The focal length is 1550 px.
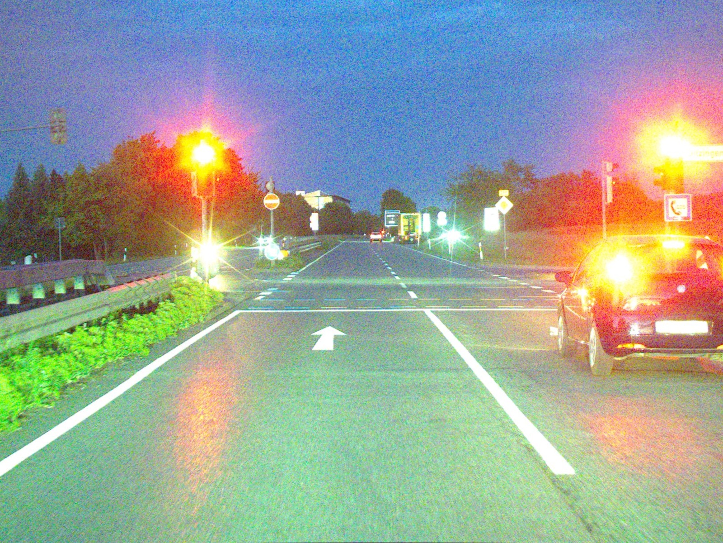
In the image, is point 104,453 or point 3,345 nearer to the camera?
point 104,453

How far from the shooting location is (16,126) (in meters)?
60.0

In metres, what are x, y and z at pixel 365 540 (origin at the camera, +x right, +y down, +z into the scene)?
(0.02, 1.32, 7.67)

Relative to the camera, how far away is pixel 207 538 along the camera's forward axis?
7.76 metres

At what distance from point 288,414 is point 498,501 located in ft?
14.6

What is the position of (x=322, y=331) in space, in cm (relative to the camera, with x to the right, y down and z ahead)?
(-57, 87, 2277)

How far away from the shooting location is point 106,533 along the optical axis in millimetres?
7777

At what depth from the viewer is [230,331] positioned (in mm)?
22742

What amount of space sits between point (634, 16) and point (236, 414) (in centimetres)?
2386

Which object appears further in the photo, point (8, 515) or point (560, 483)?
point (560, 483)

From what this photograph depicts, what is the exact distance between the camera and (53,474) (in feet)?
31.9

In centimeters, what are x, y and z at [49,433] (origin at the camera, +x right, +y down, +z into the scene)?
(-235, 121, 1169)

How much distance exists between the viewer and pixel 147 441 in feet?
36.9

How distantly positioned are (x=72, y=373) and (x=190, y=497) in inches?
220

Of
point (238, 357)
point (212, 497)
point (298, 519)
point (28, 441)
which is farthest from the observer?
point (238, 357)

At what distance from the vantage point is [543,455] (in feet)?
34.5

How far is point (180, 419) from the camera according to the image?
497 inches

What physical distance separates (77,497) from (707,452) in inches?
172

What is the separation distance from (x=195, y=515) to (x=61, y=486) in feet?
4.20

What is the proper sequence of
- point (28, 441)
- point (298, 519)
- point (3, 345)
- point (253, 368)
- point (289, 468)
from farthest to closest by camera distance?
point (253, 368) → point (3, 345) → point (28, 441) → point (289, 468) → point (298, 519)

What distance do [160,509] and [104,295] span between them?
10.6m

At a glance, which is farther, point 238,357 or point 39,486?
point 238,357

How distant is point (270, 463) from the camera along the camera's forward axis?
10.2 meters
